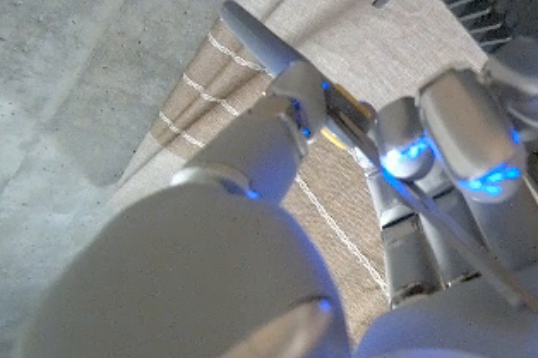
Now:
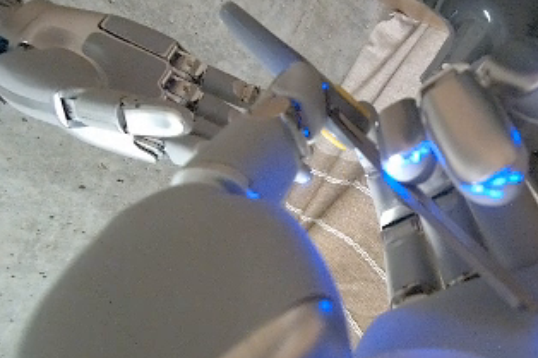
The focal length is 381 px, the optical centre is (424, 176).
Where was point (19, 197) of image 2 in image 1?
out of view
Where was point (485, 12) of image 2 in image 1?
out of view
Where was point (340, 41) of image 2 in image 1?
out of view
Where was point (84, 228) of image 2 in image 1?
out of view
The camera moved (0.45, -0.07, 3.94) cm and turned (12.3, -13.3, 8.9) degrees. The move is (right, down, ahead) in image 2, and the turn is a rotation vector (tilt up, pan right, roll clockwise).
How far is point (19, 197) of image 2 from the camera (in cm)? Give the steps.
In image 1: out of view, so can't triangulate
Estimated depth ≈ 64.8 cm
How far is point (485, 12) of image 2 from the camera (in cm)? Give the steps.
In image 1: out of view, so can't triangulate
Estimated depth ≈ 23.6 cm
